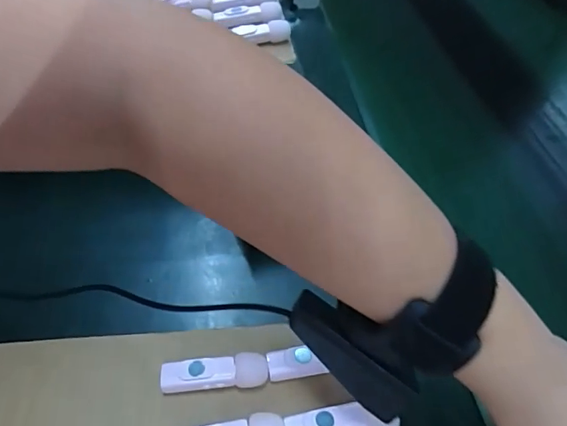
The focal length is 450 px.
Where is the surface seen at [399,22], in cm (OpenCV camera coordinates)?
(22.9, -38.7, 89.7)

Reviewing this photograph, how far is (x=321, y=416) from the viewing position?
271 millimetres

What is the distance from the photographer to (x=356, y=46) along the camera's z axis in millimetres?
927

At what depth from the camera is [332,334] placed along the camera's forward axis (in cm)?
23.9

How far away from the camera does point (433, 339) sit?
0.200 meters

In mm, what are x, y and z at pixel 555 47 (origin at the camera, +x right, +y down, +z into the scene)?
(412, -258, 717)

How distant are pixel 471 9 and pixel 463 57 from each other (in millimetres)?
88

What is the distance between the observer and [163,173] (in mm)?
192

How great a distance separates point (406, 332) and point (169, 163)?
123mm

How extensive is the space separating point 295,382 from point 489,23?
0.754 metres

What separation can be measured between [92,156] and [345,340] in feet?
0.499

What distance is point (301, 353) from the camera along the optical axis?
0.971ft

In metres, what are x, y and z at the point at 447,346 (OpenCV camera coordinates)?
(0.065, 0.053, 0.201)

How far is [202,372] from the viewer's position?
278 mm

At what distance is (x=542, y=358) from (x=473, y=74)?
2.361 ft

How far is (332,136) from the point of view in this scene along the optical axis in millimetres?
198

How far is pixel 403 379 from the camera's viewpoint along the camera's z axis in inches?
9.26

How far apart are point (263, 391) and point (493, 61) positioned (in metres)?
0.728
